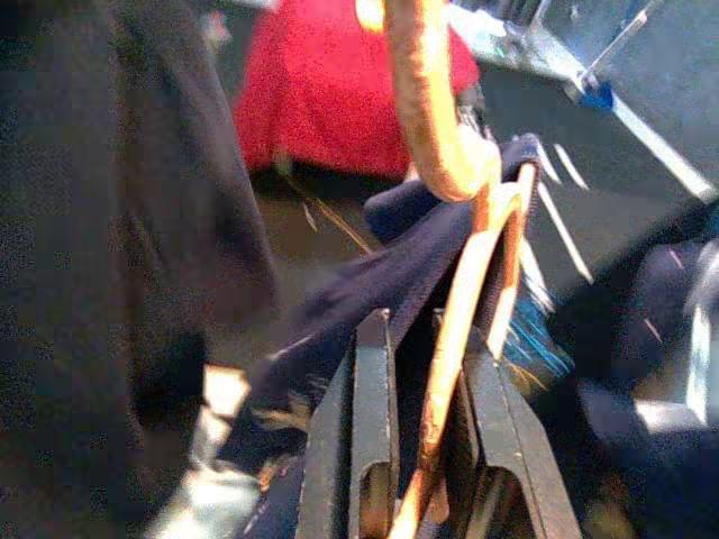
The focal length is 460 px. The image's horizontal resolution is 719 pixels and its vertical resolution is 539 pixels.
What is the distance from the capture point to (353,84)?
0.943 m

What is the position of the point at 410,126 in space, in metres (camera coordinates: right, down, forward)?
(0.007, -0.018, 0.061)

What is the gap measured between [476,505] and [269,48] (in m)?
1.052

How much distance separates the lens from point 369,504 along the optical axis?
65 mm

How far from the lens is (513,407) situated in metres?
0.075

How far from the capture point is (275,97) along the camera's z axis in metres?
0.976

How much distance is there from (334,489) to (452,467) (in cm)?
2.4

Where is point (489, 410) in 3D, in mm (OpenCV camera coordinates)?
(21, 25, 73)

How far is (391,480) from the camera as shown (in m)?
0.066

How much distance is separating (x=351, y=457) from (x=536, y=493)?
0.089 ft

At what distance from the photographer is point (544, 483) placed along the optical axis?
0.064m

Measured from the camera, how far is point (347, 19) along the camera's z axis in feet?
3.319

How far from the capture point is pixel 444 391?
0.081 metres

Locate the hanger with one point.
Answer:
(449, 326)

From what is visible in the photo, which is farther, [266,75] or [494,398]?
[266,75]
